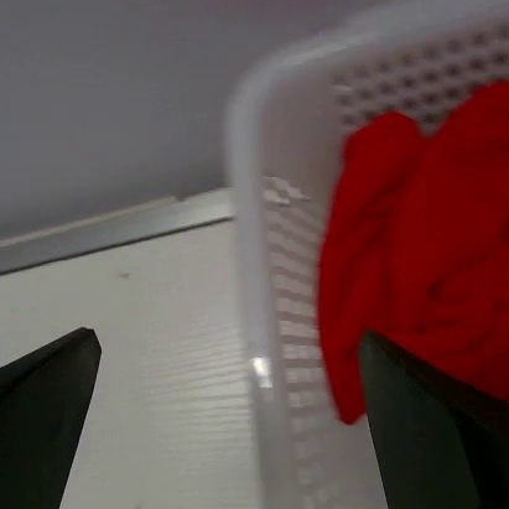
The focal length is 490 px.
depth reading for the cloth @ [483, 244]: 227 mm
the cloth @ [483, 244] left/right from fingers: right 117 mm
